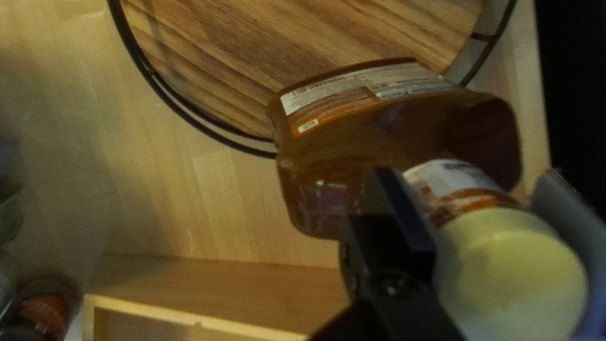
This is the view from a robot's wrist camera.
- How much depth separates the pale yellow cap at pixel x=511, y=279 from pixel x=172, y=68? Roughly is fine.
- 240 mm.
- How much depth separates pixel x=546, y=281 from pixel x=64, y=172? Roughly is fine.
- 272 mm.
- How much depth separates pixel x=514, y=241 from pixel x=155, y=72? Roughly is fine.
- 241 mm.
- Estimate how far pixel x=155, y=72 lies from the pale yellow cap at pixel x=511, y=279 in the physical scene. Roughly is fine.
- 289 mm.
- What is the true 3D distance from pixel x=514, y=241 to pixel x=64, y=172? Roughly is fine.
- 346 mm.
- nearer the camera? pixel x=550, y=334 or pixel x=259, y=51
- Pixel x=550, y=334.
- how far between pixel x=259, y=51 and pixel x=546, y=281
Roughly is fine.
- 274 mm.
